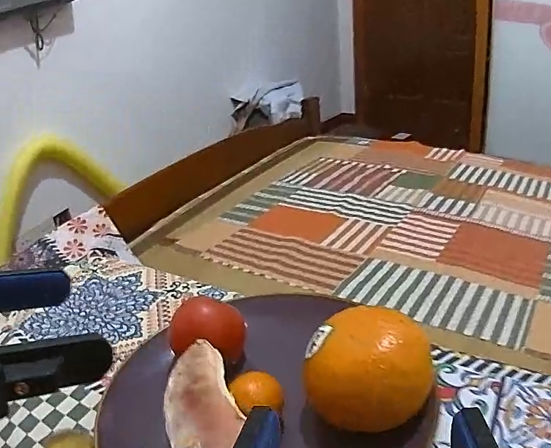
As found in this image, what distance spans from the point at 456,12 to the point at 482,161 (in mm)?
1592

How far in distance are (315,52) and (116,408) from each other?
2.617m

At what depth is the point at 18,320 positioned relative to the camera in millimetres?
384

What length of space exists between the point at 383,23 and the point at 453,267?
231.0 cm

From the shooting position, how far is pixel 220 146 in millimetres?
1128

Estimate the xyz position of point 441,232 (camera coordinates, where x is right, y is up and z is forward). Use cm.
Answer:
(30.9, -1.0, 81.4)

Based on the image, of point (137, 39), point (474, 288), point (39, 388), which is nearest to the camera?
point (39, 388)

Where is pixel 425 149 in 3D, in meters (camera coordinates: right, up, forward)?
(0.425, 0.226, 1.262)

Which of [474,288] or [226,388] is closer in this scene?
[226,388]

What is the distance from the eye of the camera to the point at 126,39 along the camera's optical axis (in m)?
1.508

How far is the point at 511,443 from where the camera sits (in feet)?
0.666

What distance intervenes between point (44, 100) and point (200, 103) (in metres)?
0.752

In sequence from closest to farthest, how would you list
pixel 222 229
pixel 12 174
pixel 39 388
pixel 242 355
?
pixel 39 388
pixel 242 355
pixel 222 229
pixel 12 174

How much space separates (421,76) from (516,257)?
6.998 feet

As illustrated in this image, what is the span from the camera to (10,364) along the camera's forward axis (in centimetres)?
12.9

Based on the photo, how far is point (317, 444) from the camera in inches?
8.52

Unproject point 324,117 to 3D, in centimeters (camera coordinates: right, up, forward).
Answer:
(28.9, 68.0, 283.2)

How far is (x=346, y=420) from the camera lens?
0.664 feet

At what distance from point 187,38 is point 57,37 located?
610 millimetres

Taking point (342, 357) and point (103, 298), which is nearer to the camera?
point (342, 357)

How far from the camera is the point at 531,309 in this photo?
577 mm

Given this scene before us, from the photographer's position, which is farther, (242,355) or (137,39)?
(137,39)

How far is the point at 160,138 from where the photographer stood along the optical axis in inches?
69.07
